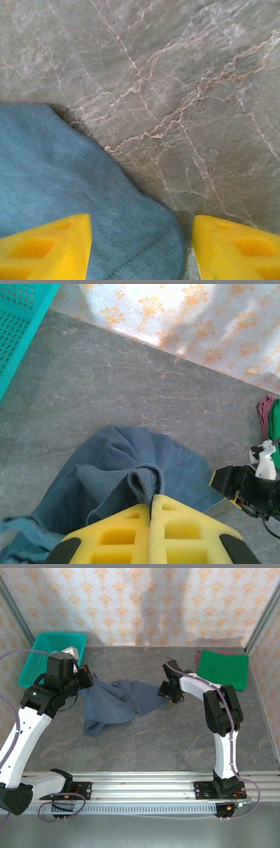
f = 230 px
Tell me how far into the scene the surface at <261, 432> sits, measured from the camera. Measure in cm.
approximately 62.8 cm
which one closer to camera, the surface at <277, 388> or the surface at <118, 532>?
the surface at <118, 532>
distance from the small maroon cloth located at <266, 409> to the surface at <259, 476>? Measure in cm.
approximately 30.7 cm
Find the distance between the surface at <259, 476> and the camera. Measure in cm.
approximately 40.7 cm
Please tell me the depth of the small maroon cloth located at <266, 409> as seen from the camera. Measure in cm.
approximately 64.1 cm
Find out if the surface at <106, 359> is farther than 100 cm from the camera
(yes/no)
no
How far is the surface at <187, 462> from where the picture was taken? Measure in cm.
approximately 48.4 cm
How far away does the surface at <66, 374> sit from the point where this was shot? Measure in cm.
approximately 46.8 cm
